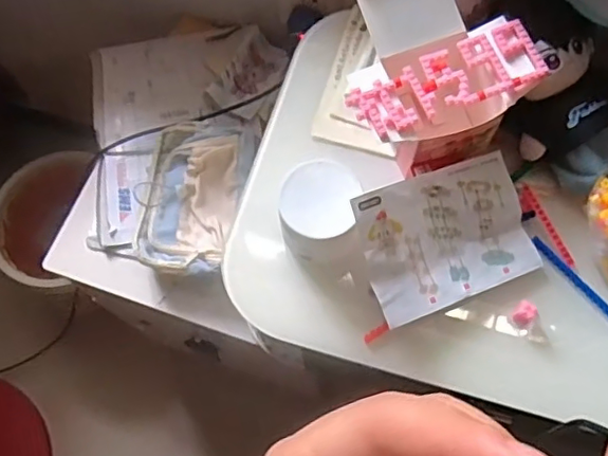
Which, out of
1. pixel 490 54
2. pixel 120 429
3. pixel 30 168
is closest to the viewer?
pixel 490 54

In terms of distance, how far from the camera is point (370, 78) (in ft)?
1.81

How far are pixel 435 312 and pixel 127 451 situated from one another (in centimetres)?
91.5

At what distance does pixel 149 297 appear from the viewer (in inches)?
29.98

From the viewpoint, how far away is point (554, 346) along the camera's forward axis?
1.803 feet

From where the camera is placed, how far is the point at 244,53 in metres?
0.85

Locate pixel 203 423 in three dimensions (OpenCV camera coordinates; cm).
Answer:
(-20.6, 40.1, 126.3)

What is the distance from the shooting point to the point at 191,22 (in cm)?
89.2

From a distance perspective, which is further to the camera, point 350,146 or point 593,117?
point 350,146

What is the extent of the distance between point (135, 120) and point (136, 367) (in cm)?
61.6

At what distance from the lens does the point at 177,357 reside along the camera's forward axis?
126.9cm

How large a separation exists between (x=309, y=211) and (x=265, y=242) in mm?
82

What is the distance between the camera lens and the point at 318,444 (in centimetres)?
15.8

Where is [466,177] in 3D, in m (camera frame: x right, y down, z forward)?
(0.153, -0.048, 0.563)

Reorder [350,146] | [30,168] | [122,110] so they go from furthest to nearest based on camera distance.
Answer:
[30,168]
[122,110]
[350,146]

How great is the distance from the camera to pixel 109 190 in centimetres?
80.8

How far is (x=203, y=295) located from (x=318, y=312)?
23.9 cm

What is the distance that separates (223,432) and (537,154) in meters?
0.93

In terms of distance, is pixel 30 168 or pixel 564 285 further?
pixel 30 168

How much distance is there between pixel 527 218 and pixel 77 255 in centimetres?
54.3

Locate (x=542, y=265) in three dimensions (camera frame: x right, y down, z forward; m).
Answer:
(0.229, 0.035, 0.575)

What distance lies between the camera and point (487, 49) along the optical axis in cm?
55.0
